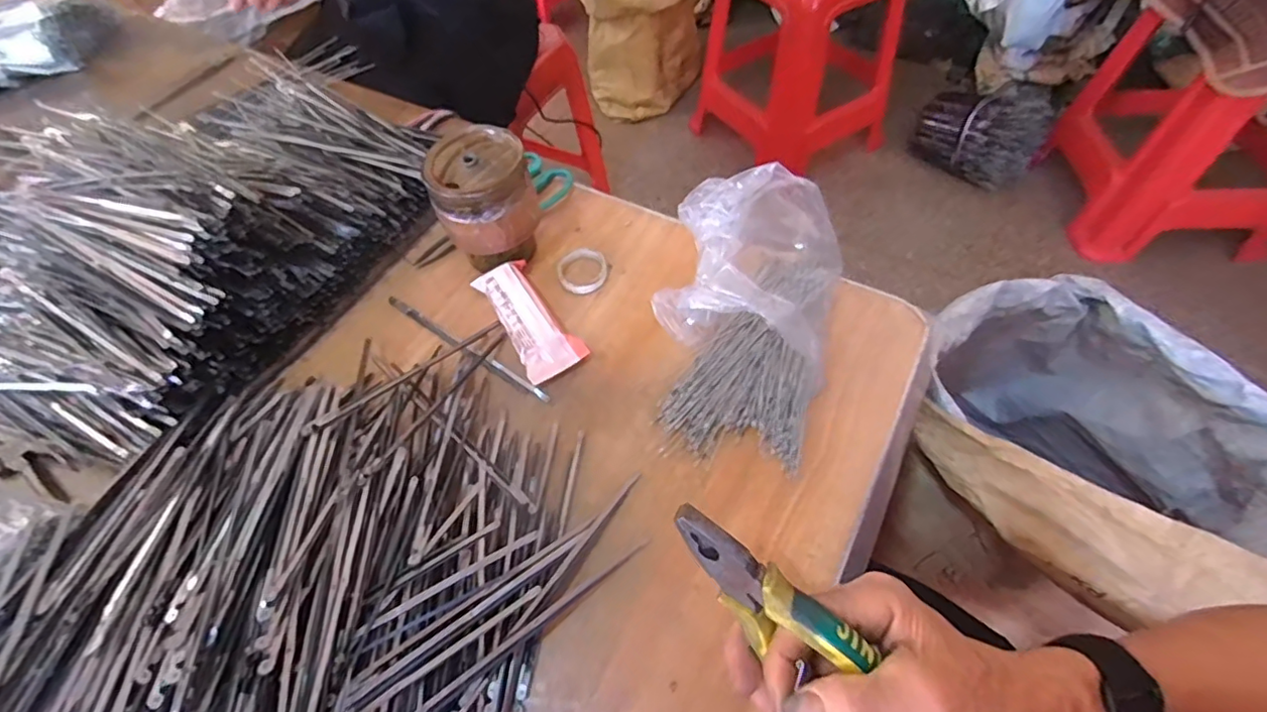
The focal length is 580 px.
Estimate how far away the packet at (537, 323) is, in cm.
49.5
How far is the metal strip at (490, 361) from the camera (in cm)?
49.9
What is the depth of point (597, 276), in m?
0.537
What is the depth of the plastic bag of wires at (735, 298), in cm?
45.1
